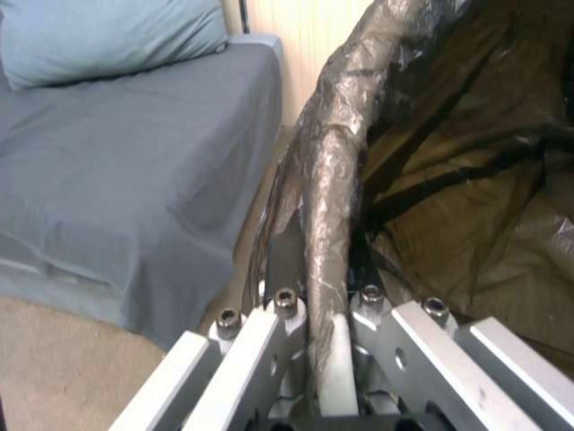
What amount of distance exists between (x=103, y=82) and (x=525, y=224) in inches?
39.03

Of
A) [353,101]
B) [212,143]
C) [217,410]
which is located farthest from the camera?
[212,143]

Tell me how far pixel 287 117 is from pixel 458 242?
994 mm

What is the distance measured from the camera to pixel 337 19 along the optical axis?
0.96m

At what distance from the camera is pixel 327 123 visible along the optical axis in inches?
4.57

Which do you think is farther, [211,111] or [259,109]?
[259,109]

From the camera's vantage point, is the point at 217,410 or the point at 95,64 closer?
the point at 217,410

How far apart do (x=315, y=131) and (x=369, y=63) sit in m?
0.03

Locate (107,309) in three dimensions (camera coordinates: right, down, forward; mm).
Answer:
(-394, 153, 655)

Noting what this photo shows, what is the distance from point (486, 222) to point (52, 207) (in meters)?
0.60

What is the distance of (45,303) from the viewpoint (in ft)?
2.50

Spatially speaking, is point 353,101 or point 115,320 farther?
point 115,320

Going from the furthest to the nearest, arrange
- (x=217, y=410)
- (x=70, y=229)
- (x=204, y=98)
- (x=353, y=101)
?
(x=204, y=98), (x=70, y=229), (x=353, y=101), (x=217, y=410)

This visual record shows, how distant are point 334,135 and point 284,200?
47 millimetres

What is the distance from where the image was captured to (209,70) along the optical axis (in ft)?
2.72

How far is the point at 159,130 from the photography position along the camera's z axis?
0.63m

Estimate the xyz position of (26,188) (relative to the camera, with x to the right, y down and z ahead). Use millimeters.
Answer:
(-465, -40, 529)

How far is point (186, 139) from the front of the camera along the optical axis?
0.59 meters

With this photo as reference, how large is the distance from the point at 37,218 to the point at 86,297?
0.700 ft

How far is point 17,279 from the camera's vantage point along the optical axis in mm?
708

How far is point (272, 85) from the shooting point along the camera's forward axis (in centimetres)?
89.2

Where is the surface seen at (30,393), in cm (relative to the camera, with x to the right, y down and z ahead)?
(-54.4, 28.2, 63.1)

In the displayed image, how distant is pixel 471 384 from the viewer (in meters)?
0.07
